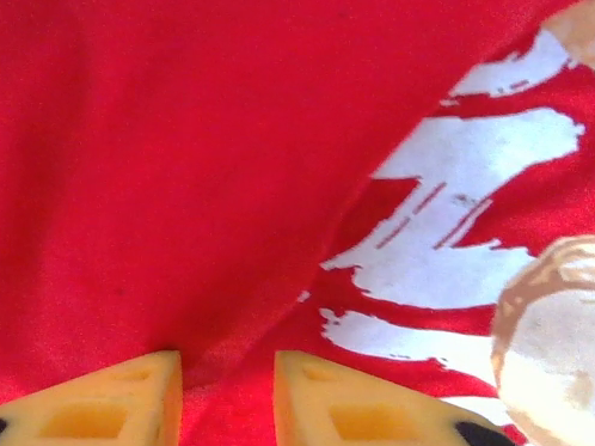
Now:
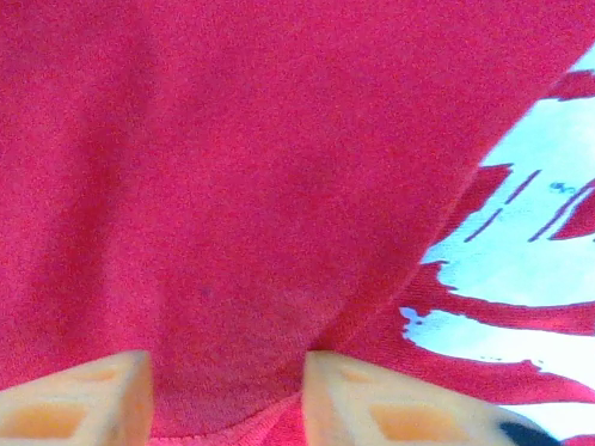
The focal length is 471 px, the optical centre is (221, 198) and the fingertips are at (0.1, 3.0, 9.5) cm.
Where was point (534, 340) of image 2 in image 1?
[438, 339]
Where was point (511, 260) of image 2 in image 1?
[418, 265]
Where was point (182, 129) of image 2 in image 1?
[111, 136]
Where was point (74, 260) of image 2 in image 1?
[11, 258]
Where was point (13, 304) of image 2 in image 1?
out of view
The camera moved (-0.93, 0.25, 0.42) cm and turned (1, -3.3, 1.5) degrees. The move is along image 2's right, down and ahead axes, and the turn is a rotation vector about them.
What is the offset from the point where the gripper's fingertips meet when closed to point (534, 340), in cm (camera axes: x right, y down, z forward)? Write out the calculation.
Match in image 1: (438, 339)
Lens distortion: small
With the camera's turn undone = (438, 339) rotated by (-1, 3.3, -1.5) degrees = (477, 346)
Disparity in x = 477 − 534 = -57 px
Pixels from centre = 477 − 221 = 256 px
Depth = (focal length × move right − pixels from centre × move ahead) ÷ disparity = (471 × (-0.93) − 256 × 0.42) ÷ (-57) = (-438.03 − 107.52) ÷ (-57) = -545.55 ÷ (-57) = 9.6 cm
Right of the camera = (x − centre x) × depth ÷ focal length = (534 − 221) × 9.6 ÷ 471 = 6.4 cm
Down from the camera = (y − centre y) × depth ÷ focal length = (340 − 198) × 9.6 ÷ 471 = 2.9 cm
From the fingertips = (right, down, depth) − fingertips = (6.4, 2.9, 9.6) − (0.1, 3.0, 9.5) = (6.3, -0.1, 0.1) cm
If I closed now, would that point be between the fingertips? no
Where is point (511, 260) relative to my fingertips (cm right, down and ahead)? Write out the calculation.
Match in image 1: (418, 265)
Lens distortion: small
With the camera's turn undone = (418, 265) rotated by (-1, 3.3, -1.5) degrees = (453, 270)
Disparity in x = 453 − 511 = -58 px
Pixels from centre = 453 − 221 = 232 px
Depth = (focal length × move right − pixels from centre × move ahead) ÷ disparity = (471 × (-0.93) − 232 × 0.42) ÷ (-58) = (-438.03 − 97.44) ÷ (-58) = -535.47 ÷ (-58) = 9.2 cm
Right of the camera = (x − centre x) × depth ÷ focal length = (511 − 221) × 9.2 ÷ 471 = 5.7 cm
Down from the camera = (y − centre y) × depth ÷ focal length = (260 − 198) × 9.2 ÷ 471 = 1.2 cm
From the fingertips = (right, down, depth) − fingertips = (5.7, 1.2, 9.2) − (0.1, 3.0, 9.5) = (5.6, -1.8, -0.3) cm
If I closed now, would that point be between the fingertips? no
